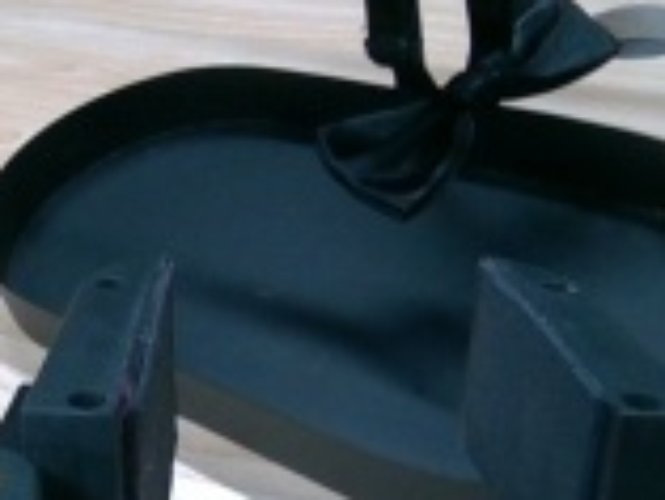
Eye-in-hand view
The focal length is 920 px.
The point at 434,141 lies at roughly 285 millimetres from the camera.
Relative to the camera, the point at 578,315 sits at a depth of 91 millimetres.
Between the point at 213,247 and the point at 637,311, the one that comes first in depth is the point at 637,311.
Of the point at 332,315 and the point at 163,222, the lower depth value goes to the point at 332,315.
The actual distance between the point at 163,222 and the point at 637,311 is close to 186 millimetres.
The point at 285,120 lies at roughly 407 millimetres from the camera.
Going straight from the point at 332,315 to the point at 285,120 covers 121 millimetres.
